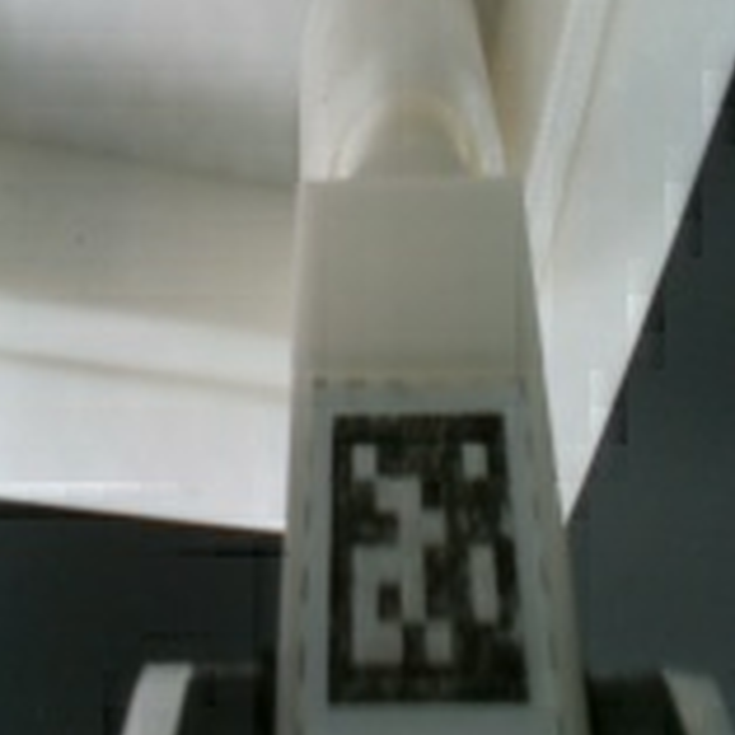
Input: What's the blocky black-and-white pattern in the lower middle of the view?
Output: It's a square-celled fiducial marker, like an ArUco or AprilTag, on a pale mount.
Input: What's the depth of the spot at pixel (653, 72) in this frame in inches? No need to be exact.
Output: roughly 4 inches
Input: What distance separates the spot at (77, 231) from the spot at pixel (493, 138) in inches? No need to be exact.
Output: roughly 3 inches
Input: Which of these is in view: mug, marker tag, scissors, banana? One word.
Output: Tag
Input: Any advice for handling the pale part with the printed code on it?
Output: Hold it by its plain sides and keep the printed code clean and uncovered so a camera can read it.
